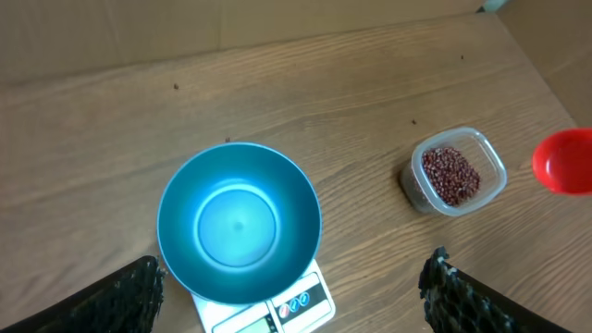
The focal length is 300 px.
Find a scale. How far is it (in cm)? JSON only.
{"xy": [299, 310], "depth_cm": 36.9}
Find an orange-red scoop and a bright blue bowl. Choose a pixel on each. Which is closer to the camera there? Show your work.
Orange-red scoop: pixel (561, 157), depth: about 29.1 cm
Bright blue bowl: pixel (239, 223), depth: about 36.5 cm
Depths: 29.1 < 36.5
Closer to the camera: orange-red scoop
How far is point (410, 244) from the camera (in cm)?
46.4
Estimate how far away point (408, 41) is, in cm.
63.5
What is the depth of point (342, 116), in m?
0.515
